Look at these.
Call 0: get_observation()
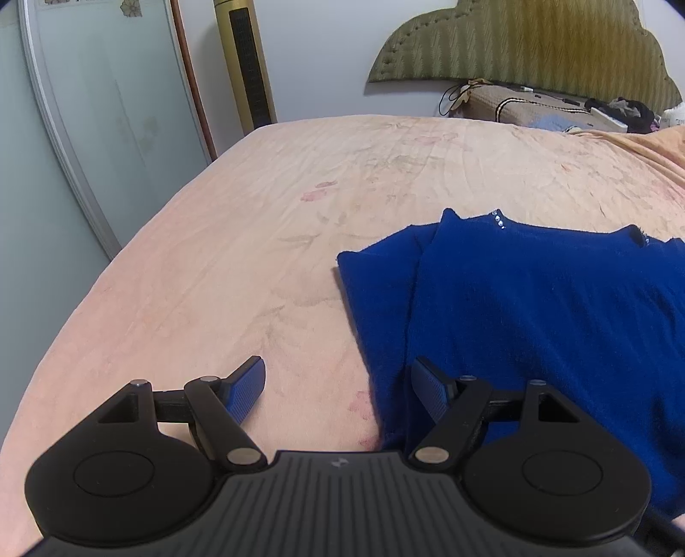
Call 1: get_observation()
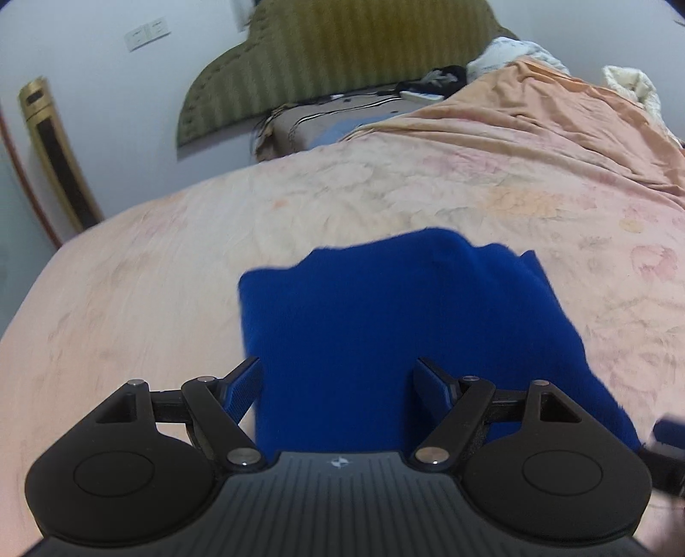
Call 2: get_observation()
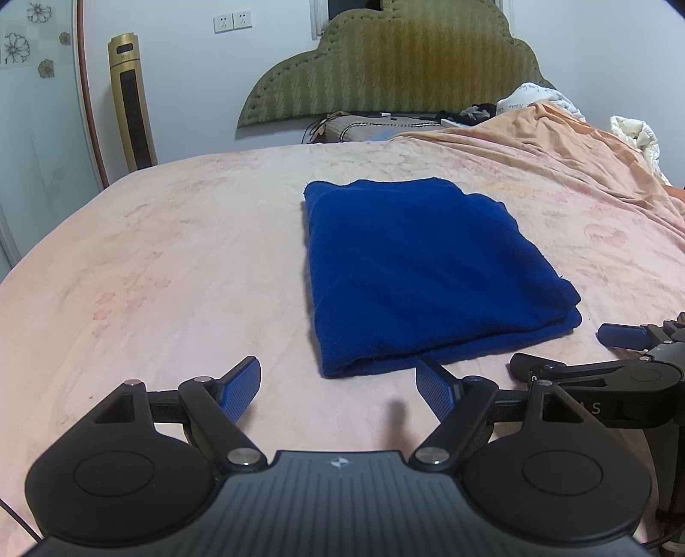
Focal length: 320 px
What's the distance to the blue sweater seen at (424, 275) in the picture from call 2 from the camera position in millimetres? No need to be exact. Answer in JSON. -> {"answer_mm": 237}
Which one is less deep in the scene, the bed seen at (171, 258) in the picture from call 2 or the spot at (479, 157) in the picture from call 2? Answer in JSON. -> {"answer": "bed seen at (171, 258) in the picture from call 2"}
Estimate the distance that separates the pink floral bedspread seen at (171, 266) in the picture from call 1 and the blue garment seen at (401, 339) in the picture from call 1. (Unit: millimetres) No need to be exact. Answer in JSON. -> {"answer_mm": 304}
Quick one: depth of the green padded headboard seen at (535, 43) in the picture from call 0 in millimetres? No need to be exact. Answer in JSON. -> {"answer_mm": 895}
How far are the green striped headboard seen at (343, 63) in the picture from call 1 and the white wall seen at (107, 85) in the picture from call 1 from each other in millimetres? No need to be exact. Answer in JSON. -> {"answer_mm": 1009}
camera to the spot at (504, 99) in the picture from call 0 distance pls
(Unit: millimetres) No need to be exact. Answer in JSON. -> {"answer_mm": 847}
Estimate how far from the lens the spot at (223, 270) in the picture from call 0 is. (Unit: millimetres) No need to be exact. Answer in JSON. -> {"answer_mm": 270}
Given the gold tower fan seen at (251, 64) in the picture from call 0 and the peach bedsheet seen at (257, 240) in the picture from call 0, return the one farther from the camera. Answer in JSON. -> {"answer": "gold tower fan"}
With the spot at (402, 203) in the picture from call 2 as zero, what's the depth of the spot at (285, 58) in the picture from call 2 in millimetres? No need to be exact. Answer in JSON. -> {"answer_mm": 875}
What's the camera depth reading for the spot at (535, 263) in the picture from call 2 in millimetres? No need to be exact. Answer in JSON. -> {"answer_mm": 235}
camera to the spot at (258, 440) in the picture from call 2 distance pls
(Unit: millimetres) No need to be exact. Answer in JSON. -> {"answer_mm": 162}
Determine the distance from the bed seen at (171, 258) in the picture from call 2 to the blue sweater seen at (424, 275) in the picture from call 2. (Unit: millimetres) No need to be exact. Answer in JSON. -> {"answer_mm": 269}
